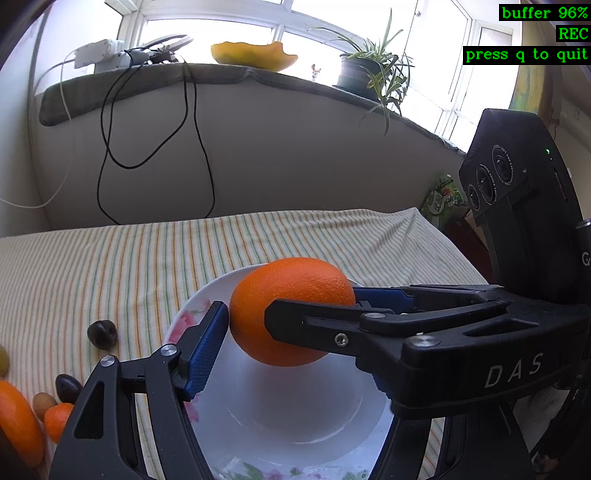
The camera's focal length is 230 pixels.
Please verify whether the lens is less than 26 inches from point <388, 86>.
yes
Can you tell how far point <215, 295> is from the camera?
6.1 inches
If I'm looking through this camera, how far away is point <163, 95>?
10.8 inches
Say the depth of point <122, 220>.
15.1 inches
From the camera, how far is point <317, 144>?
18.2 inches
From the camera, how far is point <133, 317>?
5.8 inches
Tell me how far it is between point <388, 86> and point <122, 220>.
23.9 inches
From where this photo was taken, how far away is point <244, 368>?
5.5 inches
